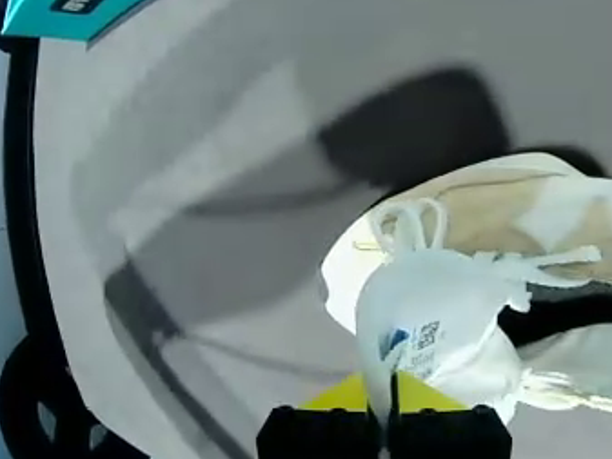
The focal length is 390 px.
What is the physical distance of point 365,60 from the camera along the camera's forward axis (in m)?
0.227

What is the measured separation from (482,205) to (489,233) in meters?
0.013

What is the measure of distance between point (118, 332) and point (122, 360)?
4.6cm

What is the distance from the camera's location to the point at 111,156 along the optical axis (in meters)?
0.405

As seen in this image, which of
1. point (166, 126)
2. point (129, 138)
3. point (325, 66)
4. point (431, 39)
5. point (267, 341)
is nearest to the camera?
point (431, 39)

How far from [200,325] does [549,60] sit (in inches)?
13.97

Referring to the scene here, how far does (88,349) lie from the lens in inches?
21.93

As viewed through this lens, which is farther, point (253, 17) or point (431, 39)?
point (253, 17)

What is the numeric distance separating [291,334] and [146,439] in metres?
0.418

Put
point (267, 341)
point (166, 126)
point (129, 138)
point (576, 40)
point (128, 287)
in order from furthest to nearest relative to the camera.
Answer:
point (128, 287) → point (129, 138) → point (166, 126) → point (267, 341) → point (576, 40)

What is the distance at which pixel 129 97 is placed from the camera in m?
0.373

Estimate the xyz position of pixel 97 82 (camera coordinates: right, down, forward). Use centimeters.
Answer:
(-27.9, -18.1, 41.6)

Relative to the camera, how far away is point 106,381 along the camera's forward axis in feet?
1.781

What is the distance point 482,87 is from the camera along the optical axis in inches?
7.55

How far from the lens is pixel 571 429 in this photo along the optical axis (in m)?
0.189

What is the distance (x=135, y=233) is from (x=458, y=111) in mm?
344

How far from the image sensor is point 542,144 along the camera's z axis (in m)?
0.179

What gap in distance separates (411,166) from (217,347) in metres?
0.247

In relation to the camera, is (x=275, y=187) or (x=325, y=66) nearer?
(x=325, y=66)

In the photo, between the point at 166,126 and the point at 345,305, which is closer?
the point at 345,305

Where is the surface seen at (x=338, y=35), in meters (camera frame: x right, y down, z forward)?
(0.016, -0.130, 0.234)

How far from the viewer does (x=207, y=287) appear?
33.9 cm

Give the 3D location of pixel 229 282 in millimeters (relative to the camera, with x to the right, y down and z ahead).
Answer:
(-66, 44, 322)
